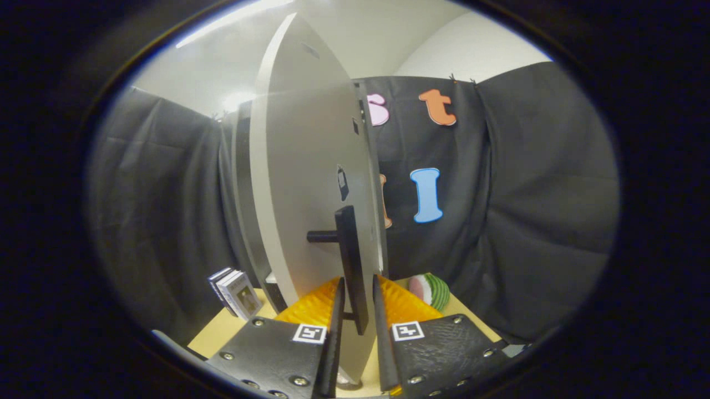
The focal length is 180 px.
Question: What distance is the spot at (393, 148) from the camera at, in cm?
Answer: ~80 cm

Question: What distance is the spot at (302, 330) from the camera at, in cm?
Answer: ~6 cm

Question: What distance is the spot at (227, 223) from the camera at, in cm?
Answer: ~86 cm

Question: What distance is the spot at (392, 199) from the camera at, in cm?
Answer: ~84 cm

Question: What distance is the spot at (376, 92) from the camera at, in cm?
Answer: ~78 cm

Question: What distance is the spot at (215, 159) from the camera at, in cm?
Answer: ~80 cm

